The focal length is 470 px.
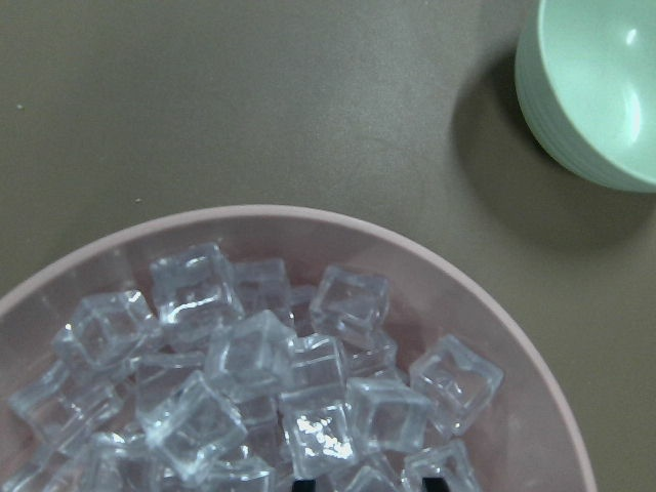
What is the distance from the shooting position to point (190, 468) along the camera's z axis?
155mm

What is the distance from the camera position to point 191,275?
0.155m

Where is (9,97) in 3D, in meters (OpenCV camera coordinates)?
(-0.150, -0.069, 0.222)

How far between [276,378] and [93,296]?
0.210 feet

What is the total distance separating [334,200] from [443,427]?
0.397ft

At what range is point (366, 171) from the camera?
0.249 meters

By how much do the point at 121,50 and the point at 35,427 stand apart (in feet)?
0.578

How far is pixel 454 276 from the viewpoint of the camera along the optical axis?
0.489ft

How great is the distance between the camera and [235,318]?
0.162m

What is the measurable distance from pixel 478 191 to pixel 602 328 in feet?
0.335

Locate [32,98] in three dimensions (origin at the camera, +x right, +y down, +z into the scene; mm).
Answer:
(-141, -69, 224)

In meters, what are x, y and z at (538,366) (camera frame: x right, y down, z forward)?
(0.065, 0.038, 0.146)

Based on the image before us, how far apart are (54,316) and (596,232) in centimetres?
26.8

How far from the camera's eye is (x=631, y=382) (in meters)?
0.258

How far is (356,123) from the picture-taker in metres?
0.253

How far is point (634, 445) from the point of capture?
0.829 ft

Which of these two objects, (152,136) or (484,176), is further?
(484,176)

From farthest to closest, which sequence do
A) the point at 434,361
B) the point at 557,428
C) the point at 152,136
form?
the point at 152,136
the point at 434,361
the point at 557,428

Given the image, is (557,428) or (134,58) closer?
(557,428)

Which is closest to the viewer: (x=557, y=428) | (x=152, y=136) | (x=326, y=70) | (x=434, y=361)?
(x=557, y=428)

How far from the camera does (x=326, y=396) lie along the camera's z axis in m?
0.167

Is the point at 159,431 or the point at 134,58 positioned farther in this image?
the point at 134,58

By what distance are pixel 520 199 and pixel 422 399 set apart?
0.145 m
